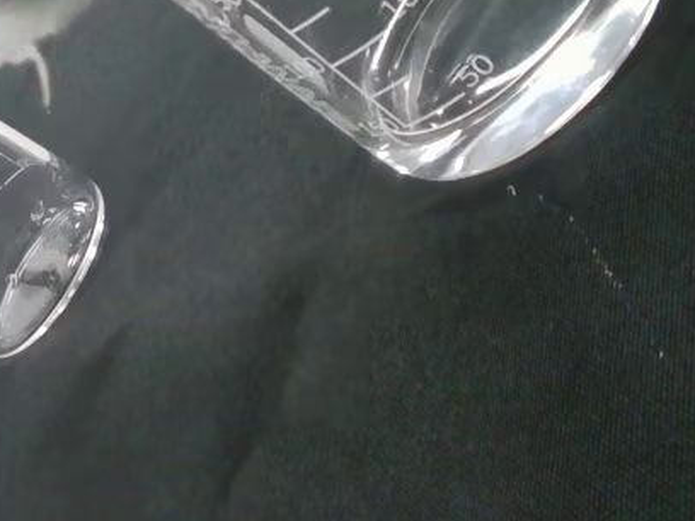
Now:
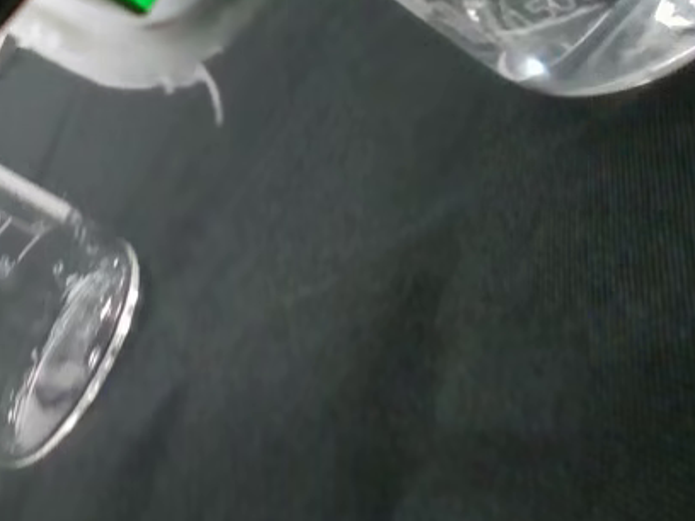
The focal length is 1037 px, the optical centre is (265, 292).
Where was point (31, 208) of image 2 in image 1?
[17, 149]
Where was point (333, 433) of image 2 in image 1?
[219, 395]
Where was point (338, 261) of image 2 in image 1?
[244, 259]
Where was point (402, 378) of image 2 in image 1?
[267, 367]
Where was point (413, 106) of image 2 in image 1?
[315, 144]
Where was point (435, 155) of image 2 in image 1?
[319, 195]
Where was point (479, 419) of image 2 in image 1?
[304, 410]
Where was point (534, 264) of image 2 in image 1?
[357, 308]
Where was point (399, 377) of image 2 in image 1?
[265, 365]
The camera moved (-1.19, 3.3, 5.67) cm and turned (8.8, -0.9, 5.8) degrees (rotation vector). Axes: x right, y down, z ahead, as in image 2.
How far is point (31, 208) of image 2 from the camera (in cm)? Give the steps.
Match in image 1: (17, 149)
Lens distortion: small
With the camera's turn undone = (17, 149) rotated by (-8.8, 0.9, -5.8) degrees = (31, 334)
Shift in y = 334 - 208 = 126 px
Pixels from centre = 334 - 292 = 42 px
Depth = (focal length * move down - pixels from centre * move ahead) / shift = (1037 * 3.3 - 42 * 5.67) / 126 = (3422.1 - 238.14) / 126 = 3183.96 / 126 = 25.3 cm
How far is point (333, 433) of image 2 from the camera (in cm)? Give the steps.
Match in image 1: (219, 395)
Lens distortion: small
With the camera's turn undone = (219, 395) rotated by (-8.8, 0.9, -5.8) degrees = (253, 563)
Shift in y = 563 - 433 = 130 px
Pixels from centre = 563 - 292 = 271 px
Depth = (focal length * move down - pixels from centre * move ahead) / shift = (1037 * 3.3 - 271 * 5.67) / 130 = (3422.1 - 1536.57) / 130 = 1885.53 / 130 = 14.5 cm
